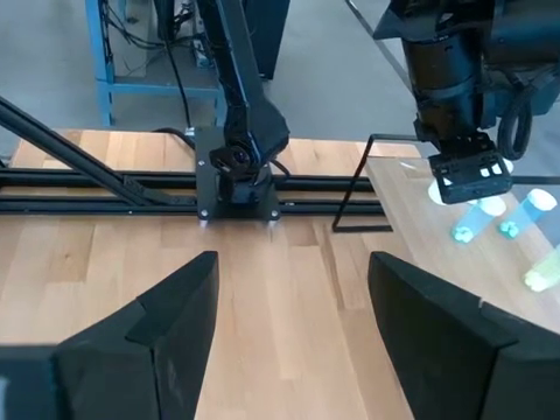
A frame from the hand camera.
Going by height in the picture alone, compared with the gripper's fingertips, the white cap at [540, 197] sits higher.
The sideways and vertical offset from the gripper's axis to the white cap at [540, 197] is 12.2 in to the right and 3.1 in down.
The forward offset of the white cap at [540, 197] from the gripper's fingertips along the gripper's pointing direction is 11.5 in.
